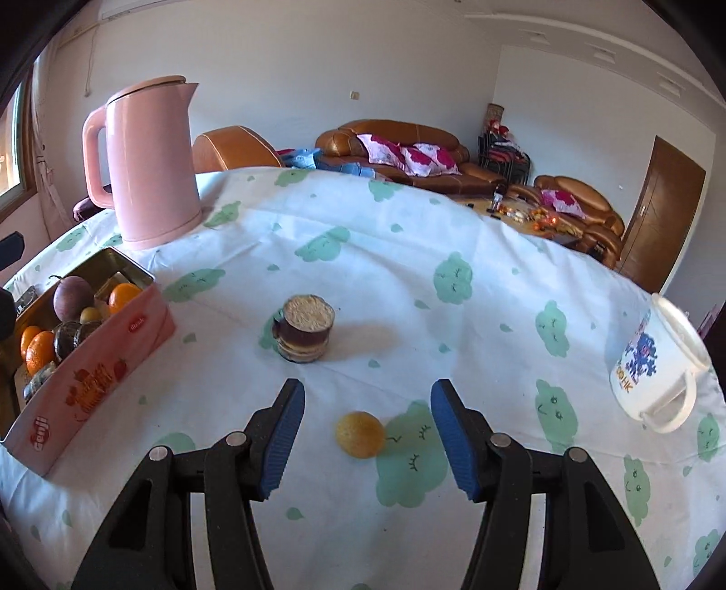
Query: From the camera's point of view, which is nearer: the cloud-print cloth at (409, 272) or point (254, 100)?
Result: cloud-print cloth at (409, 272)
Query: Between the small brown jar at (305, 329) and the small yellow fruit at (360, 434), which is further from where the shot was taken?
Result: small brown jar
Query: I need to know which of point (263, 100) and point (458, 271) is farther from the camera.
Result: point (263, 100)
